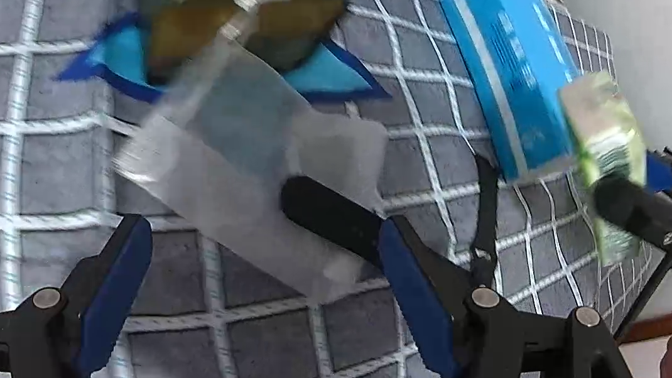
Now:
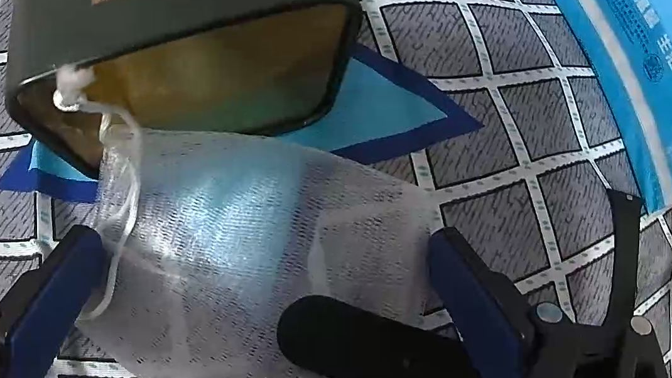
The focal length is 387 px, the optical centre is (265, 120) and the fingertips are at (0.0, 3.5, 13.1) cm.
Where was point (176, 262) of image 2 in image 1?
[217, 138]
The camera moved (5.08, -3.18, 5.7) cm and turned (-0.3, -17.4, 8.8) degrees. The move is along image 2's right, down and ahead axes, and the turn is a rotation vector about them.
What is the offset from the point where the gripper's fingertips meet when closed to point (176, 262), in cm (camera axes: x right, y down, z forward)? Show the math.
Match in image 1: (217, 138)
Lens distortion: small
Without the rotation = (217, 138) rotated by (0.3, 17.4, -8.8) degrees = (338, 134)
Shift in x = 338 - 176 = 162 px
Pixels from centre = 338 - 265 = 73 px
Depth = (focal length * move right - pixels from centre * move ahead) / shift = (387 * 5.08 - 73 * 5.7) / 162 = (1965.96 - 416.1) / 162 = 1549.86 / 162 = 9.6 cm
Right of the camera ~ -2.4 cm
Down from the camera ~ 3.8 cm
Offset = (right, down, depth) - fingertips = (-2.4, 3.8, 9.6) - (0.0, 3.5, 13.1) = (-2.4, 0.3, -3.5) cm
Between the fingers? maybe
